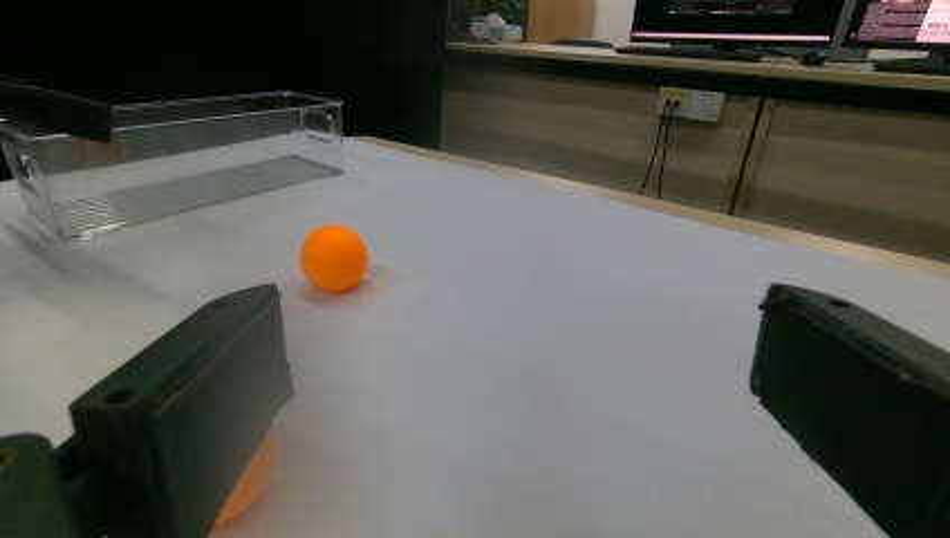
The direct distance between the orange ping-pong ball near (334, 252) and the box near (196, 153) works out to 0.199 m.
The orange ping-pong ball near (334, 252) is roughly 0.038 m across.
Checking the orange ping-pong ball near (334, 252) against the box near (196, 153), the farther from the camera turns out to be the box.
